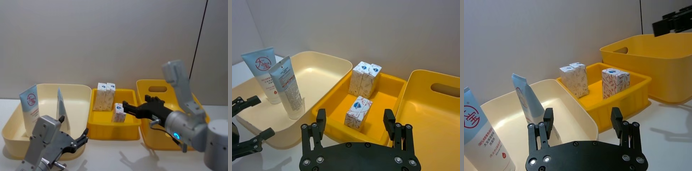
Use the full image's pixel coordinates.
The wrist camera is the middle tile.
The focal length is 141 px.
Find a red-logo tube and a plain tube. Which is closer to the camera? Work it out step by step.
Red-logo tube: at (265, 72), depth ≈ 38.8 cm
Plain tube: at (287, 87), depth ≈ 33.6 cm
Depths: 33.6 < 38.8
Closer to the camera: plain tube
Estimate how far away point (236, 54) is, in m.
0.664
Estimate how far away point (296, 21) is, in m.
0.539
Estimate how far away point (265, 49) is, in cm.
37.0
